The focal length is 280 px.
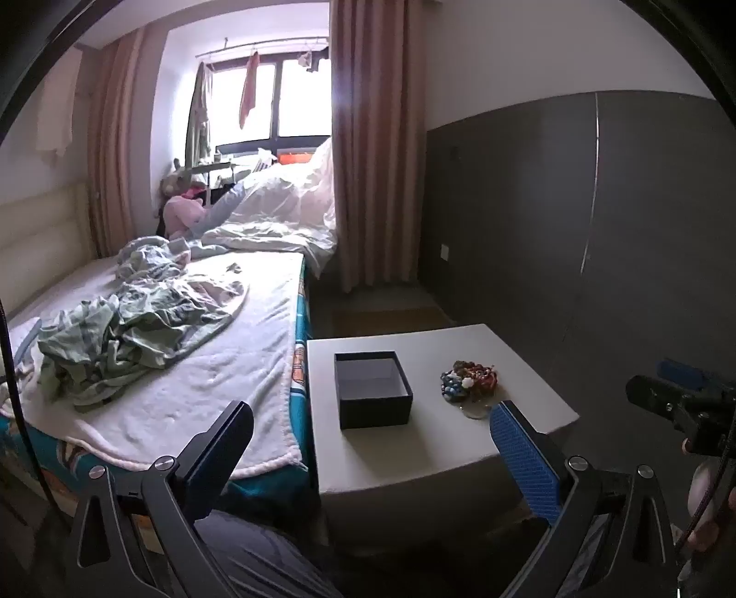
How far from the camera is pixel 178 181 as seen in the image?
1.68 meters

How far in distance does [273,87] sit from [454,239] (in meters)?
2.41

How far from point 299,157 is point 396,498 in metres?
2.72

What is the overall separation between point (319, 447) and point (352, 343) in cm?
27.7

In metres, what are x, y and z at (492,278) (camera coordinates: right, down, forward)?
(0.572, -0.191, 1.218)

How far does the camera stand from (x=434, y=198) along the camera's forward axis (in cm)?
174.9

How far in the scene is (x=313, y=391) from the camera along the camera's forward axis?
46.5 centimetres

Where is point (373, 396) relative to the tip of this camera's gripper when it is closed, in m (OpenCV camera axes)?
(0.007, 0.081, 0.283)

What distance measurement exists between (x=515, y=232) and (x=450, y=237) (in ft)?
2.03

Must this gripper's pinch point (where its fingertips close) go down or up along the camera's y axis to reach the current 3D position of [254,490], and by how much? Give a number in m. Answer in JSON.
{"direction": "down", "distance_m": 0.181}

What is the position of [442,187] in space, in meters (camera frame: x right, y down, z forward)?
(0.463, -0.842, 1.624)

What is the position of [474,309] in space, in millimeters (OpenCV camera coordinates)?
(545, -51, 1401)

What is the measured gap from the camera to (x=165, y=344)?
506mm

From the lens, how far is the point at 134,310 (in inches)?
20.44

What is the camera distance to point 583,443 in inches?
25.89

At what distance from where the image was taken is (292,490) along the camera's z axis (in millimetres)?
313

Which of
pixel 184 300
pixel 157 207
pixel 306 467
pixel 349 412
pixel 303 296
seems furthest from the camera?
pixel 157 207

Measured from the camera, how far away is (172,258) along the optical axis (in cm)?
97.1

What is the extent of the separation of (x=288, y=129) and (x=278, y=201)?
1342mm

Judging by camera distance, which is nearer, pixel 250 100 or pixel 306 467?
pixel 306 467

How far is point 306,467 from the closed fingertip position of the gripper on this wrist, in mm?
264

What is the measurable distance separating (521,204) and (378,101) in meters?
1.20

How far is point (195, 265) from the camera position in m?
1.13

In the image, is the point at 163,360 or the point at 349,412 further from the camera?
the point at 163,360

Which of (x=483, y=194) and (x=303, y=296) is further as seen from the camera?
(x=483, y=194)

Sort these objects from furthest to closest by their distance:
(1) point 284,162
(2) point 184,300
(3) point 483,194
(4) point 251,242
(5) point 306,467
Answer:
(1) point 284,162 → (4) point 251,242 → (3) point 483,194 → (2) point 184,300 → (5) point 306,467

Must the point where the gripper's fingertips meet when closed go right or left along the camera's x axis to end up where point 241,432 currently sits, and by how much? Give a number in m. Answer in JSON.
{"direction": "left", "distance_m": 0.047}
